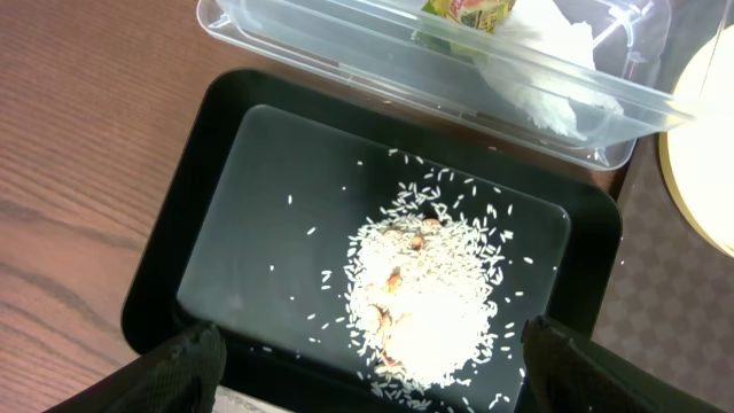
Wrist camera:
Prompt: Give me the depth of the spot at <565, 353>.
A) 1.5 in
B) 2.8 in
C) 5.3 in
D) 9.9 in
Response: B

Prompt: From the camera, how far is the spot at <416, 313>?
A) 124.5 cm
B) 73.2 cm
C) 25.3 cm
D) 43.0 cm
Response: C

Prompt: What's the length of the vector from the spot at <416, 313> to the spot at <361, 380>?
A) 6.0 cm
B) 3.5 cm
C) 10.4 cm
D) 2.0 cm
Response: A

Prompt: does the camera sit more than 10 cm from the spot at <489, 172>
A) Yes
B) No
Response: A

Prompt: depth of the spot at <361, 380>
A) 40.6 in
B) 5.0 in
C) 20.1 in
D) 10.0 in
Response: D

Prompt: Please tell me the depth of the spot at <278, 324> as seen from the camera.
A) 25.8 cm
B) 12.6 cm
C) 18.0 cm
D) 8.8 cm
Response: A

